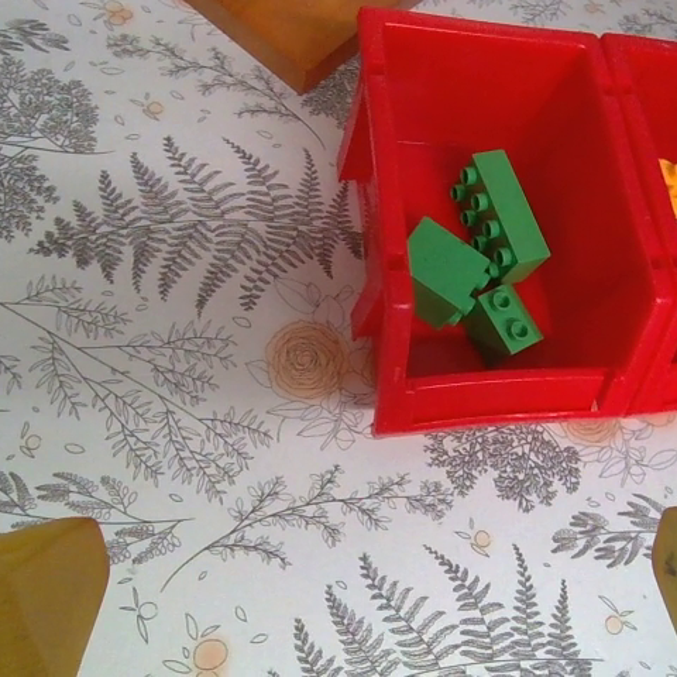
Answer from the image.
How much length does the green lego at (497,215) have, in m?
0.066 m
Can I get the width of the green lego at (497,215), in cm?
3.2 cm
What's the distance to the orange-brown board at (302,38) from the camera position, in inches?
12.1 in
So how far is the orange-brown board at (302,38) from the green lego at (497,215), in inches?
5.9 in
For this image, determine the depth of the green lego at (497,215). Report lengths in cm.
27.3 cm
